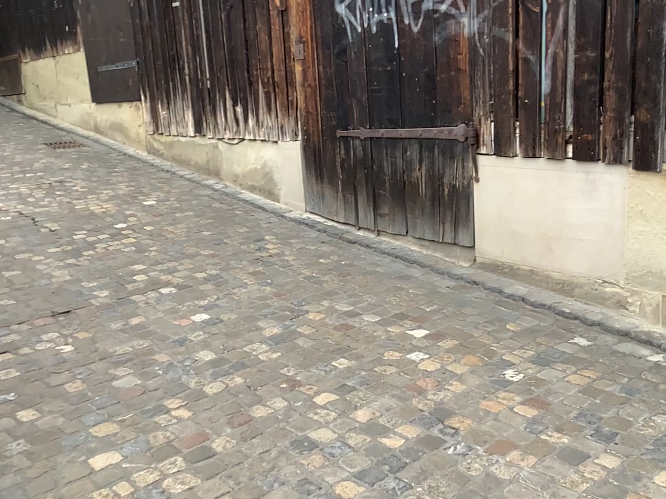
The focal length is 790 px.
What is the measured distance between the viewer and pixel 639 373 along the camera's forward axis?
3.24 meters

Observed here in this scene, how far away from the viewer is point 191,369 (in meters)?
3.42

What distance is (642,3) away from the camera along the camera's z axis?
3.36 m

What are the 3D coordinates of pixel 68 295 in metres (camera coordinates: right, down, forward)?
(-1.46, 0.26, 4.38)

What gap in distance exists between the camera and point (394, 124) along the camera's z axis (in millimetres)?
4860

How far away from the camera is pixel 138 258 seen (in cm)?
501

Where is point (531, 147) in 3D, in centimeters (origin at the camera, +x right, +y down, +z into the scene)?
(100, -51, 399)

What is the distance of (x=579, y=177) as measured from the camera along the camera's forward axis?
3.80m

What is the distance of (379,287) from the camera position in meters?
4.38

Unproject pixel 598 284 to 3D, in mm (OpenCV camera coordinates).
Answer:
(1294, 170, 3823)

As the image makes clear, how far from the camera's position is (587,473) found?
253cm

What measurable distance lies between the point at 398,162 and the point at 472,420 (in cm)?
233

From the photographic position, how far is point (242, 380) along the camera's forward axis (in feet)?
10.8

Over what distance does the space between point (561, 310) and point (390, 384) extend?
1.20m

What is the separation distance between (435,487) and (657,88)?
2012 mm

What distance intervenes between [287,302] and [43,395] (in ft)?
4.59

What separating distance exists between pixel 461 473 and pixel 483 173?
83.9 inches

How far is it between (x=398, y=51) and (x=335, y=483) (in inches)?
115
